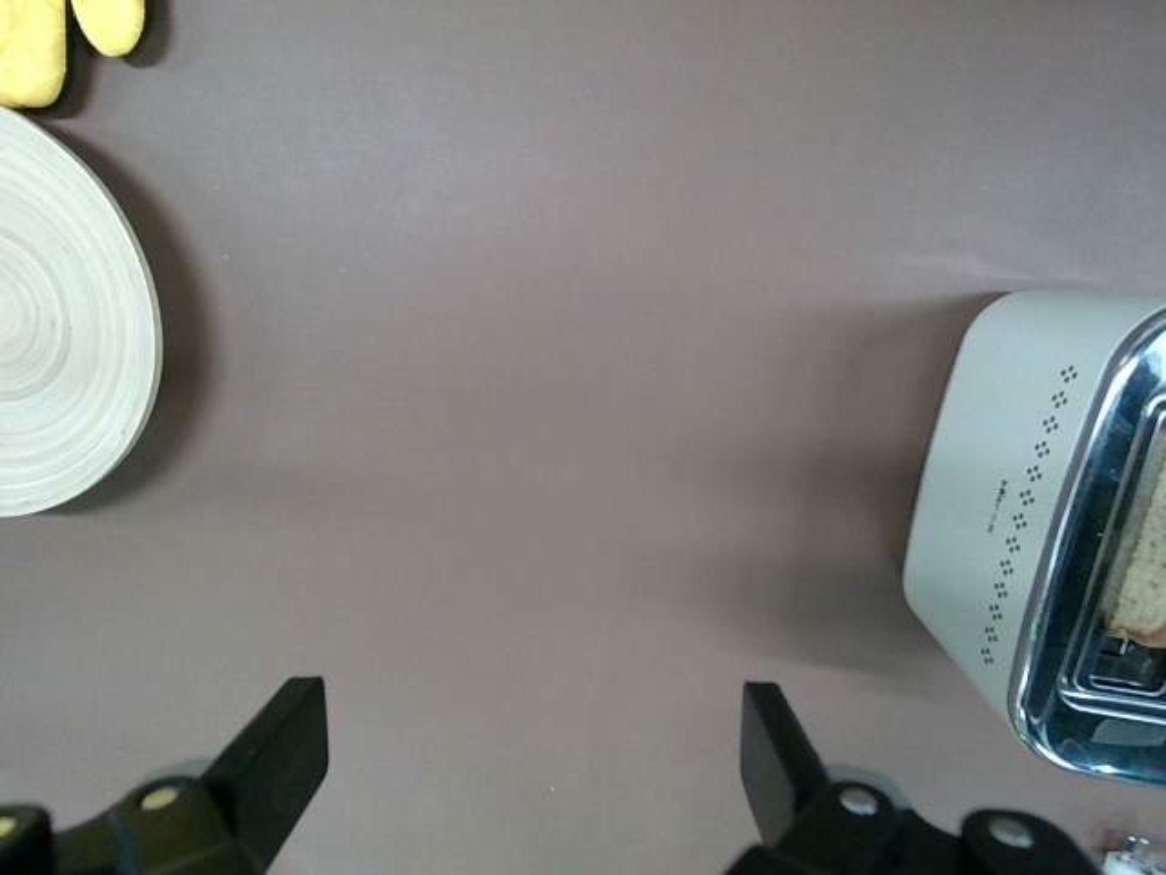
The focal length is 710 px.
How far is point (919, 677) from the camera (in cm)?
54.7
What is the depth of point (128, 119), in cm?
49.5
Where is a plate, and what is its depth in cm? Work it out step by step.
Pixel: (79, 301)
Opposite edges: (81, 163), (81, 493)
Span in the image = 493 − 163 = 330 px
True span ≈ 23.3 cm
Depth = focal length × true span / span in the image = 710 × 23.3 / 330 = 50.1 cm
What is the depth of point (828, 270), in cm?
48.5
